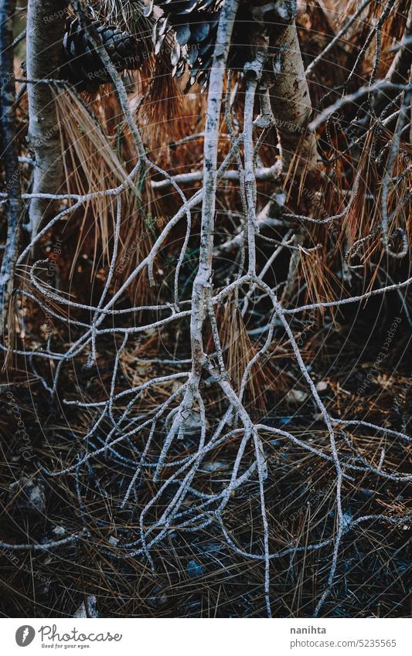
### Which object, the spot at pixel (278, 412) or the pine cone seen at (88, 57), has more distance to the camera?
the spot at pixel (278, 412)

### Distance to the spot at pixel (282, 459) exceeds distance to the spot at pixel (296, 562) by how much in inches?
3.8 in

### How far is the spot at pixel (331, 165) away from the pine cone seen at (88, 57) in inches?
13.2 in

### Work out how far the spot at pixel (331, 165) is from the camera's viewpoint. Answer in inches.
30.0 in

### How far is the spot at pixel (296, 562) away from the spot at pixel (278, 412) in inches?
8.7 in

